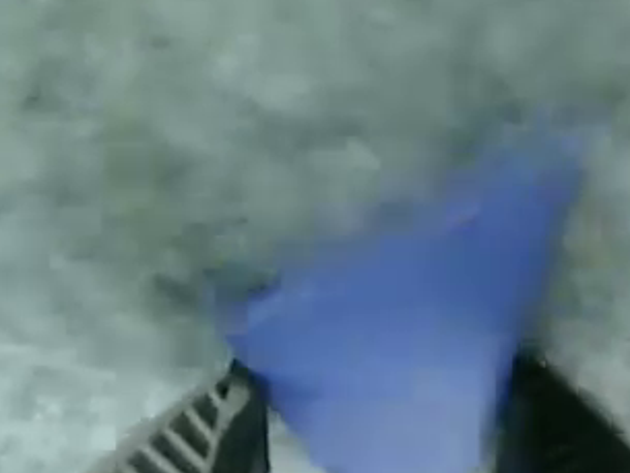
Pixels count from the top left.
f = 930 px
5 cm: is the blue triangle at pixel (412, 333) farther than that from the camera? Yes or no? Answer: yes
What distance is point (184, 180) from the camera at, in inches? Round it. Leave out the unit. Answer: 4
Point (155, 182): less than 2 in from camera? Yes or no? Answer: no
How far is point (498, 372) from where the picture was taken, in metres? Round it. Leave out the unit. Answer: 0.11
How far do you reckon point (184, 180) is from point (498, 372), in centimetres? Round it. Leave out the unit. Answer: 4
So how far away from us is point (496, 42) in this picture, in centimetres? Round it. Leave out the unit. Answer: 10
